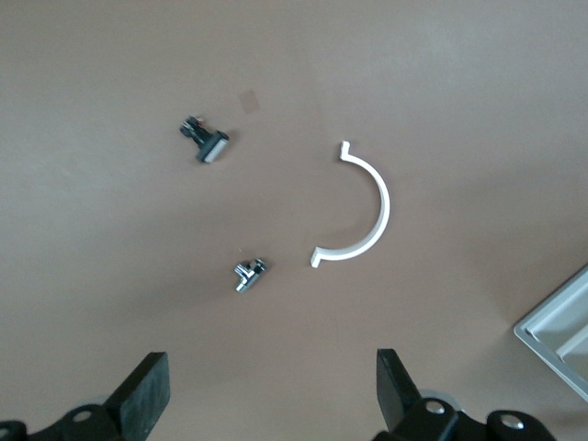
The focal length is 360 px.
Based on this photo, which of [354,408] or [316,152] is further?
[354,408]

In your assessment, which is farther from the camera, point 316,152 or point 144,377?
point 316,152

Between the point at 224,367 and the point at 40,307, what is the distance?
1.062 ft

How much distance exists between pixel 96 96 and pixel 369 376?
62.5cm

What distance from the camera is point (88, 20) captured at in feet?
1.587

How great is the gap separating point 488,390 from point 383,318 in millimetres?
243

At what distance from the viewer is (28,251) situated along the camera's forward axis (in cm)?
56.6

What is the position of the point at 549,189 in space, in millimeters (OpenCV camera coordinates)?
(387, -53, 540)

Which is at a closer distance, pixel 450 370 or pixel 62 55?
pixel 62 55

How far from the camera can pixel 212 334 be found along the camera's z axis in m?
0.602

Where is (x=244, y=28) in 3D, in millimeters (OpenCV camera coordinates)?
(-71, -270, 486)

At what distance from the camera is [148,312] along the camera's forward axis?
0.593 metres

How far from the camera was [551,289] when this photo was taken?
0.581 metres

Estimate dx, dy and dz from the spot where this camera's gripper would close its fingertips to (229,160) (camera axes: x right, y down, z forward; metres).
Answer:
(-0.090, -0.158, 0.367)

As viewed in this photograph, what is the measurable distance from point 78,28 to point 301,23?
30.7cm

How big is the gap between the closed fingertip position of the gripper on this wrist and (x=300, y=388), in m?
0.517

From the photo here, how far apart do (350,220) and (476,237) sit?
0.664ft

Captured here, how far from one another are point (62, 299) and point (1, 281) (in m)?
0.101

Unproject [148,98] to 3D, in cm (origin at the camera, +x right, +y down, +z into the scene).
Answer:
(-21.3, -18.1, 50.9)

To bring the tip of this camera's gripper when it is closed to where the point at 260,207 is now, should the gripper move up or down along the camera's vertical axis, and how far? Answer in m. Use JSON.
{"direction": "up", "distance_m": 0.089}

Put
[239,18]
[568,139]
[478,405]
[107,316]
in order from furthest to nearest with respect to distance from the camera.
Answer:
[478,405] > [107,316] > [568,139] > [239,18]

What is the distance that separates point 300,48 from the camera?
0.493 meters

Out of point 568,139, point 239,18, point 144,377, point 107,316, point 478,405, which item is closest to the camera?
point 144,377

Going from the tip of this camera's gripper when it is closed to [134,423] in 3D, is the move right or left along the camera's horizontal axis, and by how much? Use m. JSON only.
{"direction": "left", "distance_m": 0.045}

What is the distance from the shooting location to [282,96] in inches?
20.03

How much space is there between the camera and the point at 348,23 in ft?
1.591

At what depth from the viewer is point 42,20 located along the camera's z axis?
0.484 metres
